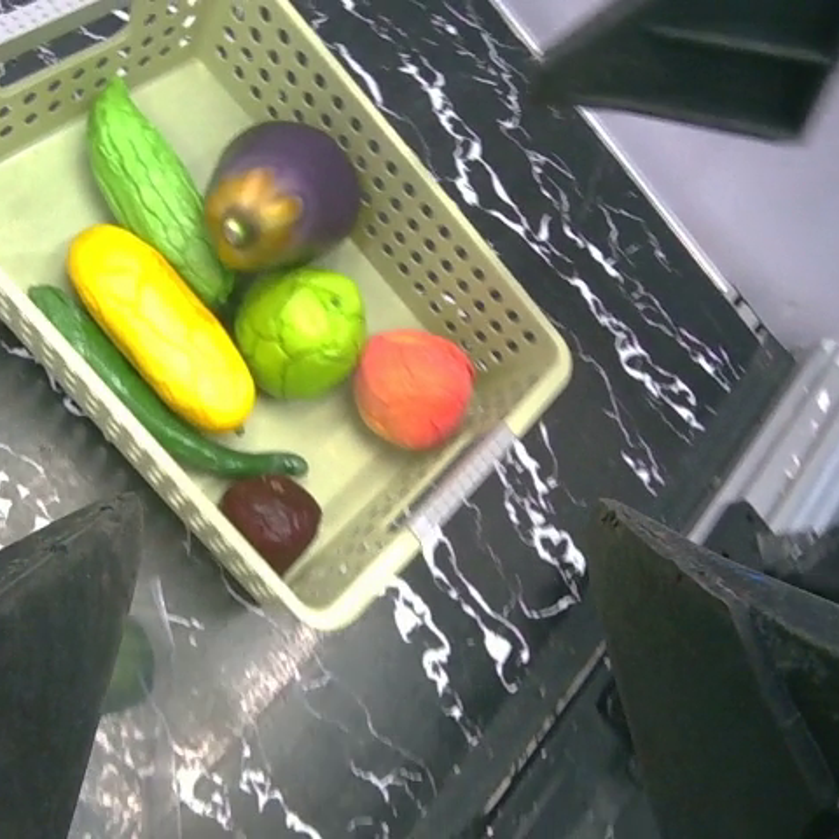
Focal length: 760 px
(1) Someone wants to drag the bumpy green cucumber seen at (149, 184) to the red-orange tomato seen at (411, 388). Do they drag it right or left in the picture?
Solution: right
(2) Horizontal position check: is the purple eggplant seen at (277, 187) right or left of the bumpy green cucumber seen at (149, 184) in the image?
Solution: right
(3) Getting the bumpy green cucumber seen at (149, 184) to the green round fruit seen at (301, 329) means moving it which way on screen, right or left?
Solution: right
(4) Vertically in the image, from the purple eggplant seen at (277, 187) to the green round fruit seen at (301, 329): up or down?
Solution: down
